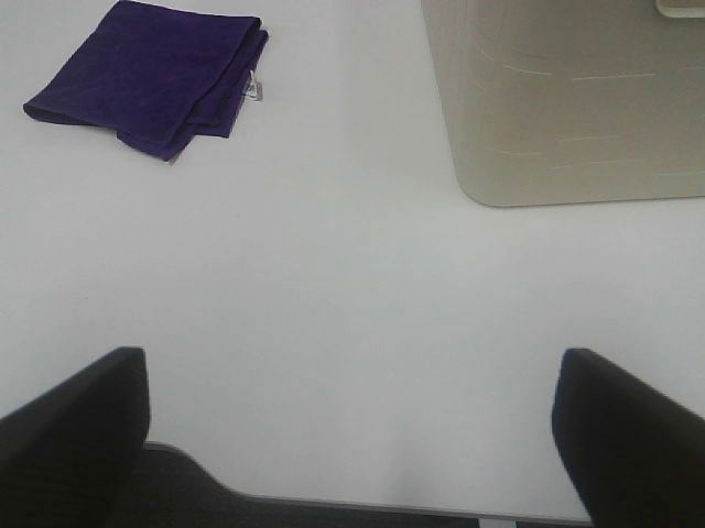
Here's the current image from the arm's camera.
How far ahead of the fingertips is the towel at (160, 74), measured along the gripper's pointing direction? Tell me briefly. 0.402 metres or so.
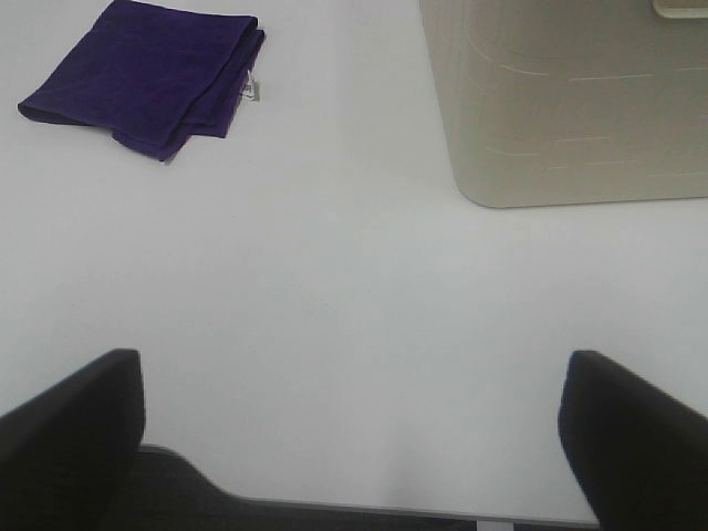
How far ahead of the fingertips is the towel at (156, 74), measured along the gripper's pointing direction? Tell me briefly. 0.400 metres or so.
